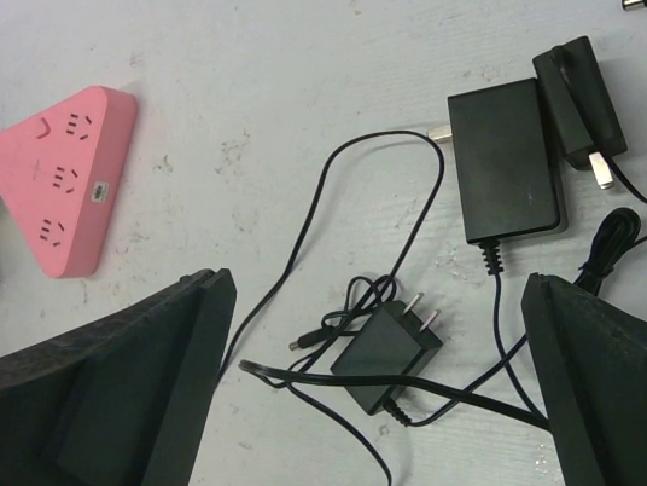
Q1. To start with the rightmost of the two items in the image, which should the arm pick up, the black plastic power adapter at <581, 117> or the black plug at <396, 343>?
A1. the black plastic power adapter

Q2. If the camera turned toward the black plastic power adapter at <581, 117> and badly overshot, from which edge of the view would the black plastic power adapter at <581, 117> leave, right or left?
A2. left

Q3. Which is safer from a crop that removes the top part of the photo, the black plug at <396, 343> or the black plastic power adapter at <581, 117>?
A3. the black plug

